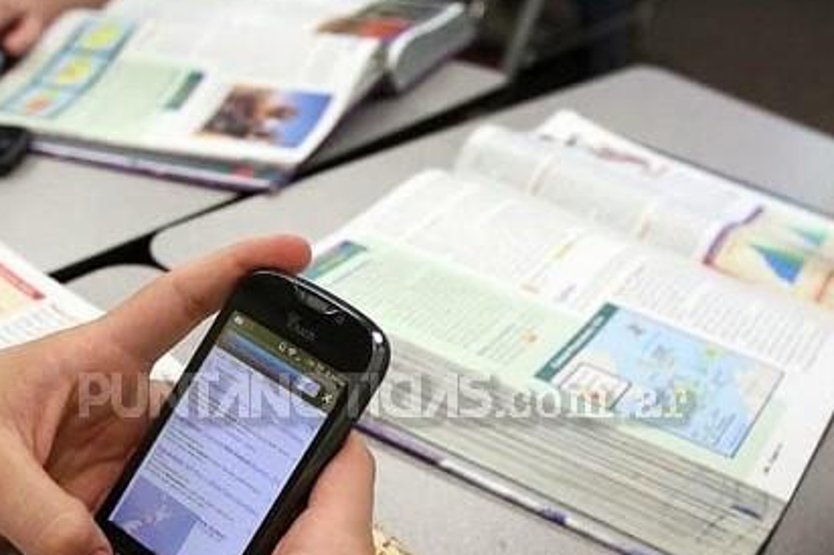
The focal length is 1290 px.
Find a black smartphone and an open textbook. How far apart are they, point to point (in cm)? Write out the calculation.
Black smartphone: pixel (243, 434), depth ≈ 42.8 cm
Open textbook: pixel (610, 337), depth ≈ 56.4 cm
Difference in the image plane ≈ 15.0 cm
Depth difference = 56.4 - 42.8 = 13.6 cm
Straight-line distance = sqrt(difference in the image plane^2 + depth difference^2) = sqrt(15.0^2 + 13.6^2) = 20.2 cm
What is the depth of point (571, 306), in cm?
57.9
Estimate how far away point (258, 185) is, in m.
0.66
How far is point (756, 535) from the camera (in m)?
0.49
